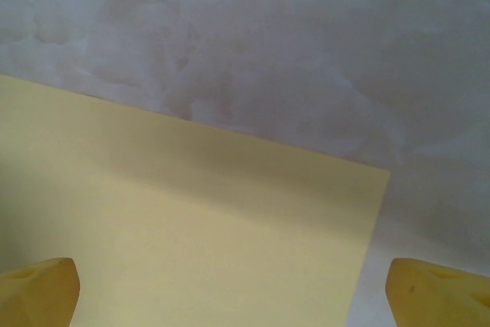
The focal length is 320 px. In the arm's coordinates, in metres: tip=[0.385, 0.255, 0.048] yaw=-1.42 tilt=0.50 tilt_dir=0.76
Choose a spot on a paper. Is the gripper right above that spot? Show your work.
Paper: pixel (207, 235)
Spot straight below the gripper: (258, 239)
Error right in the picture ≈ -0.021 m
Error up in the picture ≈ 0.000 m
Picture right, in the arm's axes = (cos(yaw), sin(yaw)) = (cos(-1.42), sin(-1.42)) = (0.150, -0.989)
Picture up, in the arm's axes = (-sin(yaw), cos(yaw)) = (0.989, 0.150)
Move = error right × picture right + error up × picture up = -0.021 × (0.150, -0.989) + 0.000 × (0.989, 0.150) = (-0.003, 0.021) m
Target = tip + move = (0.385, 0.255) + (-0.003, 0.021) = (0.382, 0.276) m
Length of the move = √((-0.003)² + 0.021²) = 0.021 m
Lined up (within 0.02 m)? 0.021 ≥ 0.02, so no
